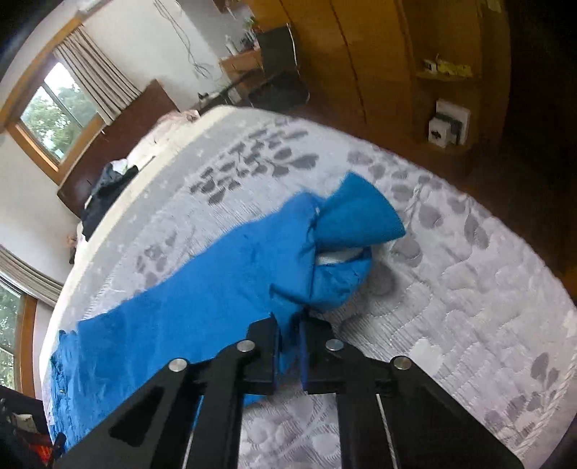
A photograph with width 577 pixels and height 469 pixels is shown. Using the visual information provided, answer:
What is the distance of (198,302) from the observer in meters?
0.169

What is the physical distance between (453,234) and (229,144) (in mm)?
306

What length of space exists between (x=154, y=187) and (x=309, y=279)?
1.248 ft

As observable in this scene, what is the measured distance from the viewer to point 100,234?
40.8 cm

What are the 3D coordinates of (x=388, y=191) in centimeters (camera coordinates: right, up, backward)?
(8.2, 4.5, -16.5)

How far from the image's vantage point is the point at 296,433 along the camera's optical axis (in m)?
0.109

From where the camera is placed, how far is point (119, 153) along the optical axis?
180.1 centimetres

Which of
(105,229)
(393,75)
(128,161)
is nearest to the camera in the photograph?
(105,229)

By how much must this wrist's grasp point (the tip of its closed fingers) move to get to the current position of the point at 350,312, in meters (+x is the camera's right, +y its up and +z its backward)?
(0.040, -0.007, -0.008)

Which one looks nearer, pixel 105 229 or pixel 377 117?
pixel 105 229

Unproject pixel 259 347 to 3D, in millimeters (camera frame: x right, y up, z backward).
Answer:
(-11, -39, -80)

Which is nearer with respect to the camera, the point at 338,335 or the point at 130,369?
the point at 338,335

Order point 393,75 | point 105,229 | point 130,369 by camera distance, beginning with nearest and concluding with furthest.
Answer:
point 130,369, point 105,229, point 393,75

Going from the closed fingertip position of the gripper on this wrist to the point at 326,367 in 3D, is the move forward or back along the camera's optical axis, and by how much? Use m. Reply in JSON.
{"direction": "back", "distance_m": 0.060}

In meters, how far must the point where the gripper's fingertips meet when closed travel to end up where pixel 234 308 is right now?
0.049

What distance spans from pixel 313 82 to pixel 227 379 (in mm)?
1569

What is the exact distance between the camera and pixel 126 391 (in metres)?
0.144

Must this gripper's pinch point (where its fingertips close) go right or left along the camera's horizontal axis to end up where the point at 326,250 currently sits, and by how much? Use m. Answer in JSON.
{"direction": "right", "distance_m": 0.021}

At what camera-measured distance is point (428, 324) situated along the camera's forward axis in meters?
0.114

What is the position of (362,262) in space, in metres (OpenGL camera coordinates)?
(0.042, -0.009, -0.121)

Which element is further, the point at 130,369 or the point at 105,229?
the point at 105,229

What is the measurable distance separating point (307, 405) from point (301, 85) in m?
1.589

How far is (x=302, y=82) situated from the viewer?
3.940 ft

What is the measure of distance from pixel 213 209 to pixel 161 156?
0.355 m

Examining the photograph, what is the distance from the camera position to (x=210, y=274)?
0.178 meters

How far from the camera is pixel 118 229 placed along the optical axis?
0.348 metres

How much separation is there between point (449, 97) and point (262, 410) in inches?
52.24
